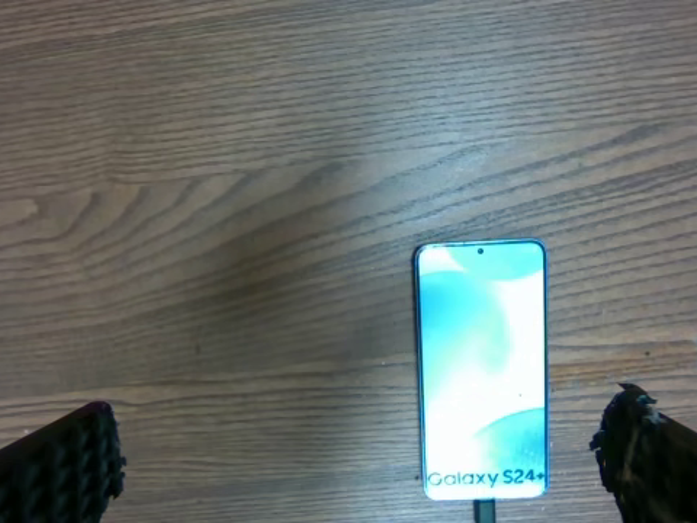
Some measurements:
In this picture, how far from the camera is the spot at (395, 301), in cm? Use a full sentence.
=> Seen from the camera, the spot at (395, 301) lies at a depth of 28.4 centimeters.
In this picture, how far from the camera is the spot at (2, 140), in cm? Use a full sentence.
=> Seen from the camera, the spot at (2, 140) lies at a depth of 28.1 centimeters.
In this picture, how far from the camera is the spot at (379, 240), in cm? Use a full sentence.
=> Seen from the camera, the spot at (379, 240) lies at a depth of 28.0 centimeters.
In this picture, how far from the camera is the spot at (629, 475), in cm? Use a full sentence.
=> Seen from the camera, the spot at (629, 475) lies at a depth of 8.5 centimeters.
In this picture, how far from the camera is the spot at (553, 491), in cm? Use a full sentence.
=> Seen from the camera, the spot at (553, 491) lies at a depth of 29.4 centimeters.
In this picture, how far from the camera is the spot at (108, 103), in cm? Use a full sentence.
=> Seen from the camera, the spot at (108, 103) lies at a depth of 27.7 centimeters.
